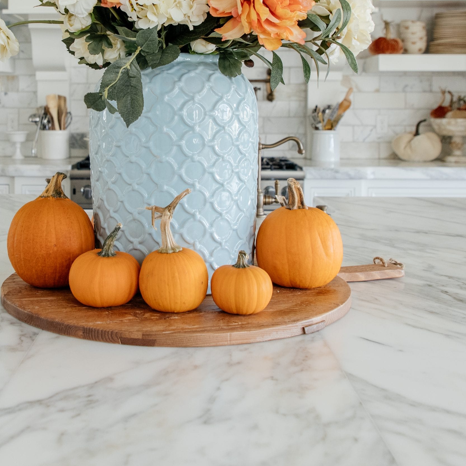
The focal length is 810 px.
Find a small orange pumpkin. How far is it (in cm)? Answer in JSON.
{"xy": [172, 269], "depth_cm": 97.7}
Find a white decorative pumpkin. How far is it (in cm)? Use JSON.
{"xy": [417, 145], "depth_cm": 352.7}
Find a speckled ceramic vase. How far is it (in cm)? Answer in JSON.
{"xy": [177, 159], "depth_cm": 105.3}
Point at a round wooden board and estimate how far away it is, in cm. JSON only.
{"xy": [177, 326], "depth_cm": 96.1}
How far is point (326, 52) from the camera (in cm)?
105.0
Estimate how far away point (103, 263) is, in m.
1.006
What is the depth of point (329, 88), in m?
3.638
